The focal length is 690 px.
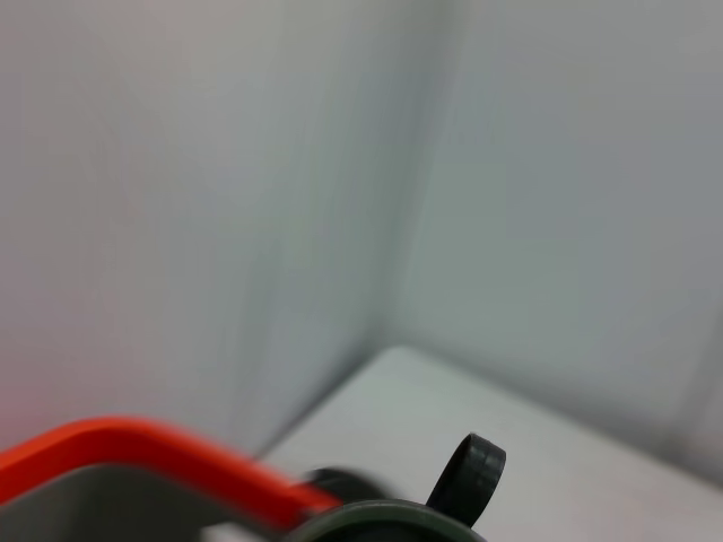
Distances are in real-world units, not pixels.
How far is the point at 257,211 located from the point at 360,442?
0.321 metres

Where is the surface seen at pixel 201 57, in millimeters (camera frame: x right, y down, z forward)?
(-74, -107, 338)

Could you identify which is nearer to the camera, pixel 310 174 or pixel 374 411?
pixel 310 174

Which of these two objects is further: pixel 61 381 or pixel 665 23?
pixel 665 23

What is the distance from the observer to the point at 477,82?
795 millimetres

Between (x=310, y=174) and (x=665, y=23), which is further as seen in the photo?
(x=665, y=23)

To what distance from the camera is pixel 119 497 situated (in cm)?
35.4

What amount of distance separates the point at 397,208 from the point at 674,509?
41.1 centimetres

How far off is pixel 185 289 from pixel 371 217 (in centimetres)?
27.4

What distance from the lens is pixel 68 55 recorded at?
267 millimetres

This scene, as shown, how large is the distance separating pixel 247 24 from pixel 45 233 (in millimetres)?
154

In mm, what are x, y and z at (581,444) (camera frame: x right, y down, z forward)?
(249, 185, 762)

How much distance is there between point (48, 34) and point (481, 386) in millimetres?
663

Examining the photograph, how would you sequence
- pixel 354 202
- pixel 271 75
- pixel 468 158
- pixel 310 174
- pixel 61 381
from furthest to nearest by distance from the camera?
pixel 468 158 → pixel 354 202 → pixel 310 174 → pixel 271 75 → pixel 61 381

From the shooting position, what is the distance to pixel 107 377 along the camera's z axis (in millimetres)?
362

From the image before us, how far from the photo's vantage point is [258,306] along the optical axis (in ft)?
1.606

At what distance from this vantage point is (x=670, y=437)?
835 millimetres

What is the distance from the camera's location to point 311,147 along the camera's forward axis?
47.7 cm

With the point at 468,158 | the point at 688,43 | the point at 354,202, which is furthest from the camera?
the point at 468,158

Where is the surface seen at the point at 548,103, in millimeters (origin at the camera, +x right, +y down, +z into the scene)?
(216, -193, 771)

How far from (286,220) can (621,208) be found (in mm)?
461

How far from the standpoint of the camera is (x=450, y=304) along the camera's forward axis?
900mm

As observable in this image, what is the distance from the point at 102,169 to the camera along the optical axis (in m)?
0.304
